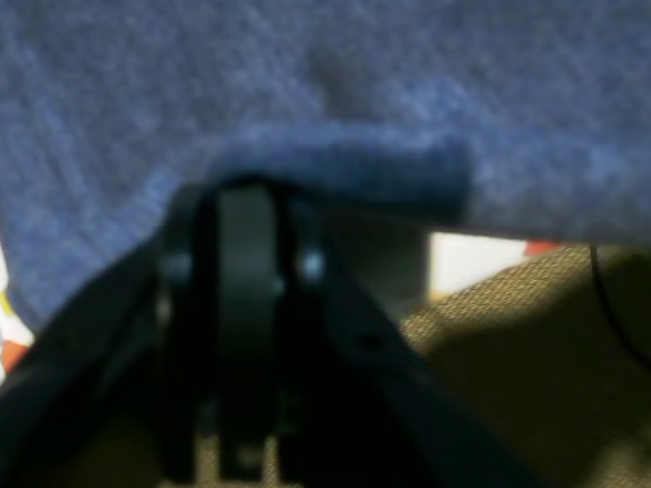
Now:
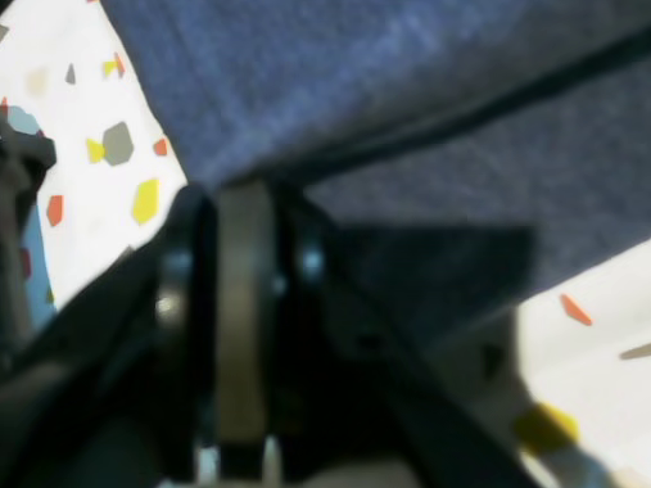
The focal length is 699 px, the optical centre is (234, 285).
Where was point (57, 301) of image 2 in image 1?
out of view
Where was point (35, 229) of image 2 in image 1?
out of view
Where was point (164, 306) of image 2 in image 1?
on the gripper
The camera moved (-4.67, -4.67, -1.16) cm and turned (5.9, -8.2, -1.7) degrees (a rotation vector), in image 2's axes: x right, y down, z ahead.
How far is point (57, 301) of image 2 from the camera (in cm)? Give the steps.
Match in image 1: out of view, so can't triangulate
Depth ≈ 23.3 cm
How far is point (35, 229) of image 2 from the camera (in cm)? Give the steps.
Match in image 1: out of view, so can't triangulate
Depth ≈ 23.9 cm
